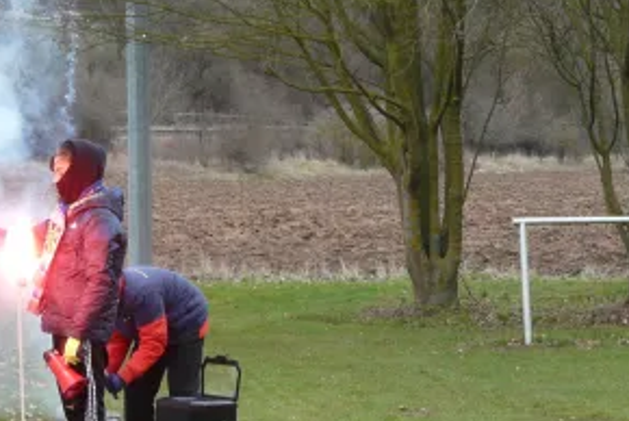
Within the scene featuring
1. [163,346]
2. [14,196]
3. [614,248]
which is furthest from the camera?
[614,248]

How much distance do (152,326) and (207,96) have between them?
37.1 metres

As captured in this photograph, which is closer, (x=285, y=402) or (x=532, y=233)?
(x=285, y=402)

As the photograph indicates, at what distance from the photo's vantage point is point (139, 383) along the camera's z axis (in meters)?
10.9

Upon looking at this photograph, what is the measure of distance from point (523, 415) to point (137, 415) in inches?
146

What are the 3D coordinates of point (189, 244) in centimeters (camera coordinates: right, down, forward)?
(-263, 71, 3442)

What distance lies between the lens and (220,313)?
76.3 feet

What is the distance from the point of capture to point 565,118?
180 ft

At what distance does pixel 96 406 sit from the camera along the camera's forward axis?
29.7ft

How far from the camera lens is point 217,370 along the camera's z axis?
56.5 feet

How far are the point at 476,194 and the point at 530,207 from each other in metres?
5.01

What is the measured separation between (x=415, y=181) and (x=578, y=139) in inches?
1428

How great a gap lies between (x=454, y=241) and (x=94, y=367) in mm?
13757

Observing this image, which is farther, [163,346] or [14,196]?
[14,196]

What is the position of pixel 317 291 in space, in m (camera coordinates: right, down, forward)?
(0.05, 1.31, 26.25)

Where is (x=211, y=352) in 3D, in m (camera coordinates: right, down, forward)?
(-1.17, 1.61, 18.45)

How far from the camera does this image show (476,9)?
22.0 meters

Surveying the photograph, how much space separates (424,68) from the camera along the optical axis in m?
25.7

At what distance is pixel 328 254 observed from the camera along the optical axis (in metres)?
32.7

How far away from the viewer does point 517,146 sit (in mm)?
59983

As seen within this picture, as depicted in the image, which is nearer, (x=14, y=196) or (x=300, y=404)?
(x=300, y=404)

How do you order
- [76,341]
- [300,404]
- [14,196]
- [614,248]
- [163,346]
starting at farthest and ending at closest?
[614,248] > [14,196] > [300,404] > [163,346] > [76,341]

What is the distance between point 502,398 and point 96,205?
21.1ft
